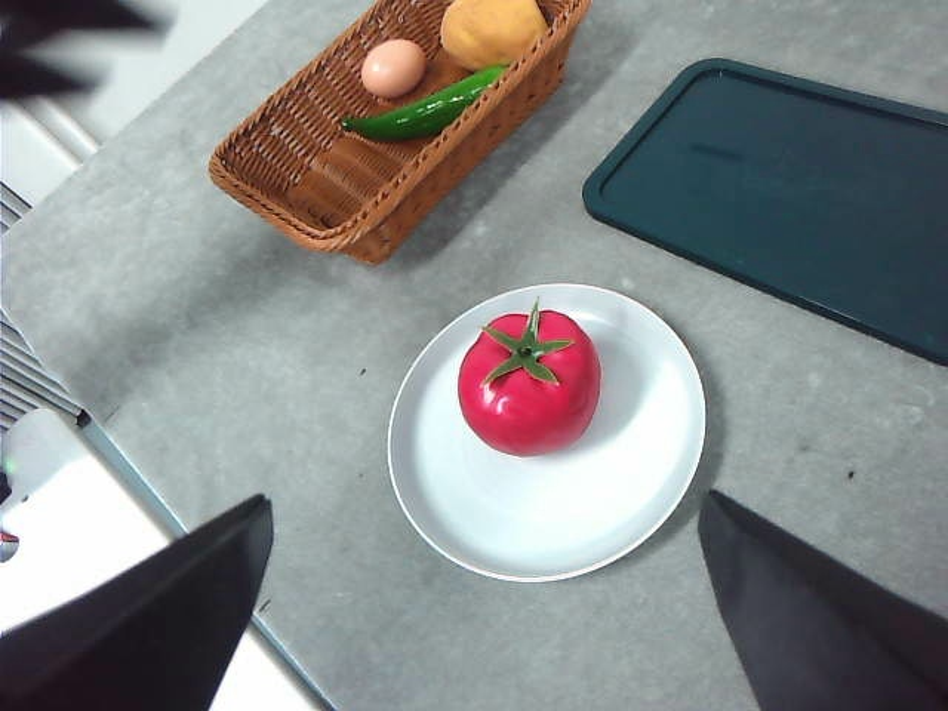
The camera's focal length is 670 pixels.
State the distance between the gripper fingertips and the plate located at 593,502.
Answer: That's about 25.3 cm.
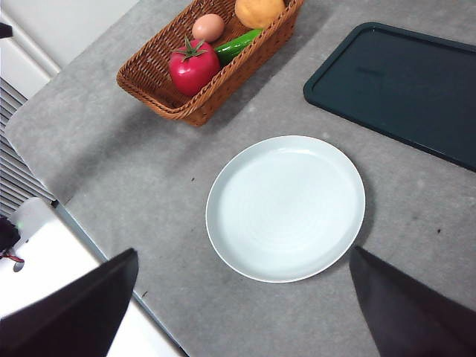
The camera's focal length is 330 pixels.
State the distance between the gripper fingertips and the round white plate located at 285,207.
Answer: That's about 27.7 cm.
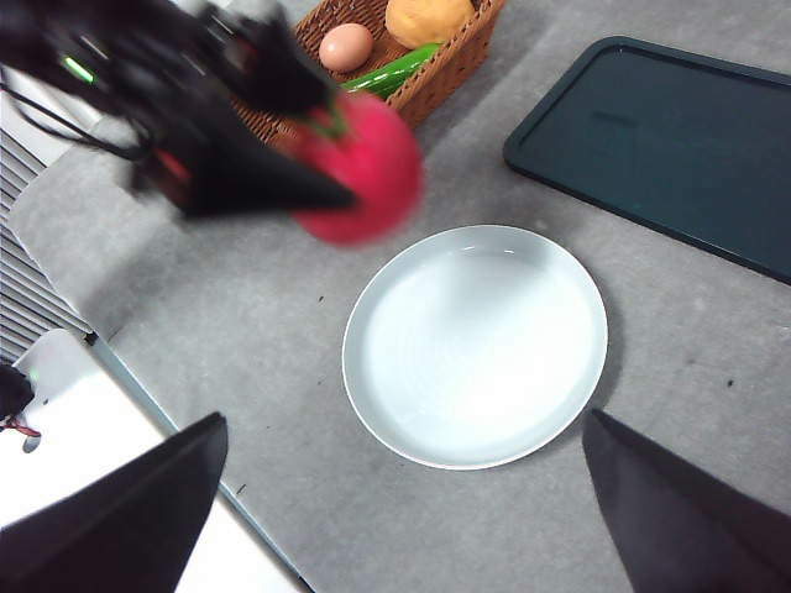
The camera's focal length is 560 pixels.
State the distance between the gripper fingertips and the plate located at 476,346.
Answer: That's about 27.7 cm.
